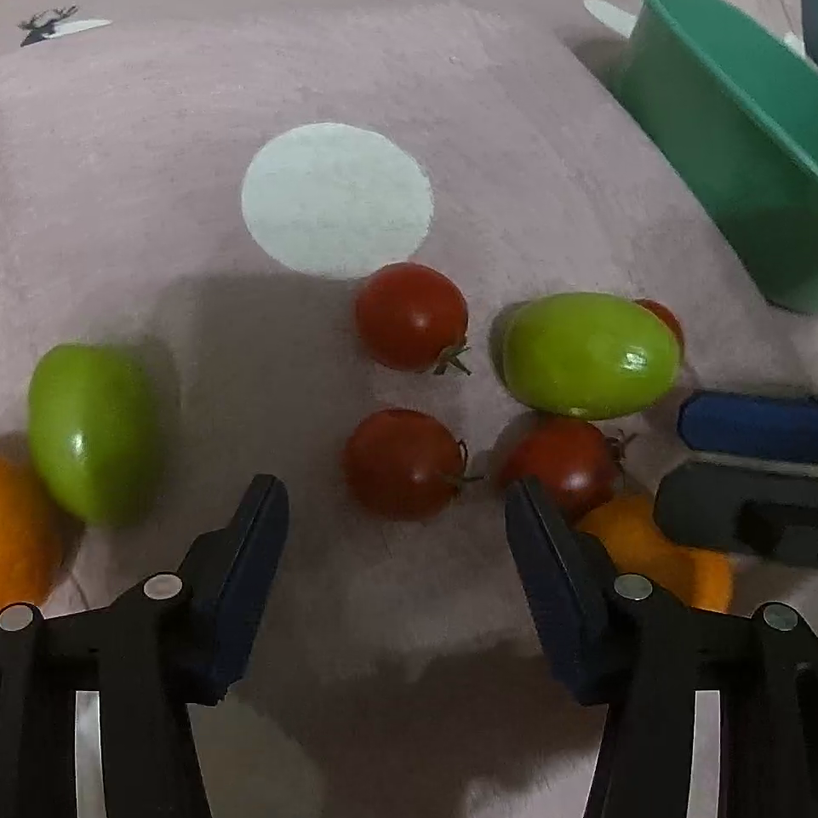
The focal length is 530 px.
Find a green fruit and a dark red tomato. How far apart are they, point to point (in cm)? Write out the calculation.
Green fruit: at (583, 354), depth ≈ 12.9 cm
Dark red tomato: at (409, 308), depth ≈ 14.0 cm
Difference across the image ≈ 4.6 cm
Depth difference = 14.0 - 12.9 = 1.1 cm
Straight-line distance = √(difference across the image² + depth difference²) = √(4.6² + 1.1²) = 4.7 cm
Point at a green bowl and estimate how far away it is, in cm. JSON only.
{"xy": [782, 162], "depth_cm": 14.3}
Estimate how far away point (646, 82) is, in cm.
19.1
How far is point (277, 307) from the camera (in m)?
0.16
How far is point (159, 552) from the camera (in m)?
0.12
